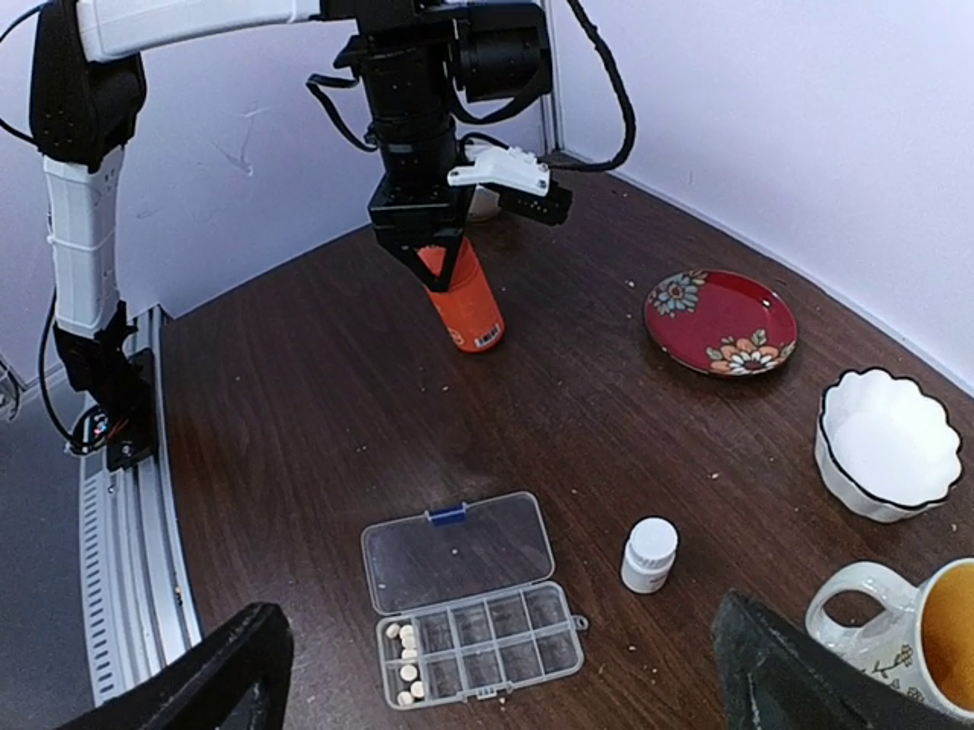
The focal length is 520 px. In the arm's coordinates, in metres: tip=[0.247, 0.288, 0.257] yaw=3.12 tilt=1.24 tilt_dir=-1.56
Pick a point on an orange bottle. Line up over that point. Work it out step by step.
Orange bottle: at (467, 311)
Spot straight below the gripper: below the picture
Gap right in the picture ≈ -0.047 m
Gap up in the picture ≈ 0.348 m
Picture right, in the arm's axes = (cos(yaw), sin(yaw)) = (cos(3.12), sin(3.12)) = (-1.000, 0.022)
Picture up, in the arm's axes = (-sin(yaw), cos(yaw)) = (-0.022, -1.000)
Move = gap right × picture right + gap up × picture up = -0.047 × (-1.000, 0.022) + 0.348 × (-0.022, -1.000) = (0.039, -0.349) m
Goal = tip + move = (0.247, 0.288) + (0.039, -0.349) = (0.286, -0.061) m
Distance to move = √(0.039² + (-0.349)²) = 0.351 m
Lined up before the move (within 0.02 m)? 0.351 ≥ 0.02, so no
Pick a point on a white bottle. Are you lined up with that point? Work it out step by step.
White bottle: at (650, 548)
Spot straight below the gripper: below the picture
Gap right in the picture ≈ 0.070 m
Gap up in the picture ≈ 0.104 m
Picture right, in the arm's axes = (cos(yaw), sin(yaw)) = (cos(3.12), sin(3.12)) = (-1.000, 0.022)
Picture up, in the arm's axes = (-sin(yaw), cos(yaw)) = (-0.022, -1.000)
Move = gap right × picture right + gap up × picture up = 0.070 × (-1.000, 0.022) + 0.104 × (-0.022, -1.000) = (-0.072, -0.102) m
Goal = tip + move = (0.247, 0.288) + (-0.072, -0.102) = (0.175, 0.186) m
Distance to move = √((-0.072)² + (-0.102)²) = 0.125 m
Lined up (within 0.02 m)? 0.125 ≥ 0.02, so no
